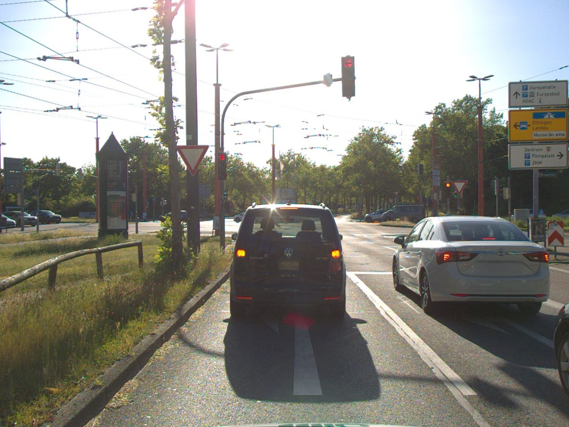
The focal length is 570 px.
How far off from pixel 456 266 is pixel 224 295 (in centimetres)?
436

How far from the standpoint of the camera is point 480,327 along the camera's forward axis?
7.71 m

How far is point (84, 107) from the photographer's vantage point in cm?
2178

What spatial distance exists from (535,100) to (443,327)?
1713cm

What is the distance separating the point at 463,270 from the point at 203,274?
580cm

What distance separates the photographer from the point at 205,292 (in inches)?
400

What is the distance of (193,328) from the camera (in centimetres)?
769

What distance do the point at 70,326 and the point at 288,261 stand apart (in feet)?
9.92

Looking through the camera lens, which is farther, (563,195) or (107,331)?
(563,195)

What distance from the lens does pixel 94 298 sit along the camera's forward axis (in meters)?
7.79

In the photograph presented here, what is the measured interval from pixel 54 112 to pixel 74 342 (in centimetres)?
1808

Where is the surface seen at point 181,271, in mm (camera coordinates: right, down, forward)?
(-2181, 1167, 12217)

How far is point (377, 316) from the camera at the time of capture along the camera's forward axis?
8.56 metres

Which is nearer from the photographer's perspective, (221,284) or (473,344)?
(473,344)

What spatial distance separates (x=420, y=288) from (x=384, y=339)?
2786 millimetres

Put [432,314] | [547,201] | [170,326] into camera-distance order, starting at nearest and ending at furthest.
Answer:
1. [170,326]
2. [432,314]
3. [547,201]

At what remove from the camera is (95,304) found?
7.96m

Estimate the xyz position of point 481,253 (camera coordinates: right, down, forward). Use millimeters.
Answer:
(2793, 538, 8104)

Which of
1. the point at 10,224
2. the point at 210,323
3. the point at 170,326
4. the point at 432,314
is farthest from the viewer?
the point at 10,224

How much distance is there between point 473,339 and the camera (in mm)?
7142

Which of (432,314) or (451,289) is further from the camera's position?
(432,314)

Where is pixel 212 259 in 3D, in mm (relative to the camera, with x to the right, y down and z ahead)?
(-1723, 1045, 13856)

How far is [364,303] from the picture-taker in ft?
32.0
